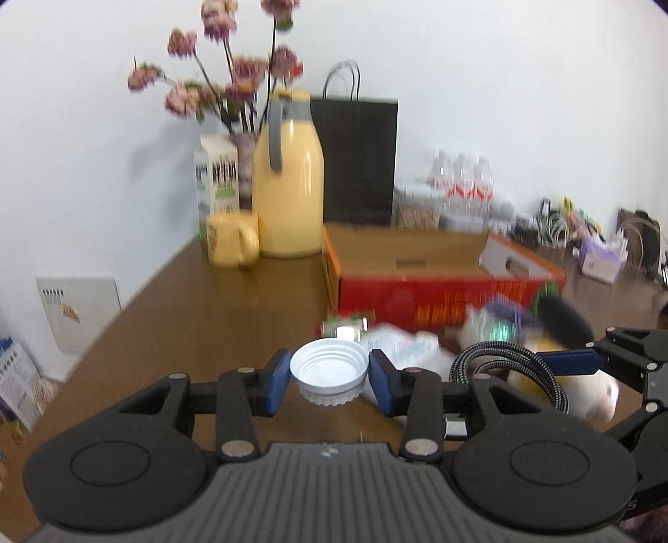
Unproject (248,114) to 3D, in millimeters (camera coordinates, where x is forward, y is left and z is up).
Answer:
(616, 187, 347)

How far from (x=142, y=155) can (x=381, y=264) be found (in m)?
0.700

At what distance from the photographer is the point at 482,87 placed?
71.5cm

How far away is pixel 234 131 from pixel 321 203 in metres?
0.265

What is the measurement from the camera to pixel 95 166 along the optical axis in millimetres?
694

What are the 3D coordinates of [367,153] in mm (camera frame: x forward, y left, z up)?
(665, -75, 262)

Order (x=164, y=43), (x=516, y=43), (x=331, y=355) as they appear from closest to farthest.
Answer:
(x=331, y=355) → (x=164, y=43) → (x=516, y=43)

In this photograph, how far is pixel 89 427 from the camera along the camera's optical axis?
51 millimetres

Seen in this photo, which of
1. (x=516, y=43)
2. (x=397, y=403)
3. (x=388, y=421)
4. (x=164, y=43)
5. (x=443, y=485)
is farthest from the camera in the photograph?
(x=516, y=43)

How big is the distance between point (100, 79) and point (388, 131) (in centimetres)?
84.5

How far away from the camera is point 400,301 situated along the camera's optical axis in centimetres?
32.3

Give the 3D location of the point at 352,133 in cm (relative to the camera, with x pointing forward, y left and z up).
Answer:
(65.1, -4.2, 30.6)

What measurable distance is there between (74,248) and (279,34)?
0.900m

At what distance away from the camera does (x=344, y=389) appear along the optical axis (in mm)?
124

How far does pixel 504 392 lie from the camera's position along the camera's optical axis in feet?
0.268

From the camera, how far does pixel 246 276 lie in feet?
1.586

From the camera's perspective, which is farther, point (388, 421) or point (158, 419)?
point (388, 421)

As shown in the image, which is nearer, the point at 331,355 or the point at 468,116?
the point at 331,355

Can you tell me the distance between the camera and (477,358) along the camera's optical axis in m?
0.199

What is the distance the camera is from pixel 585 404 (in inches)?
7.25

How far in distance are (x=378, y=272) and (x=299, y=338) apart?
0.737 ft

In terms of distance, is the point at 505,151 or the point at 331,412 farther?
the point at 505,151

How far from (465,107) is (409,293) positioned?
0.700m
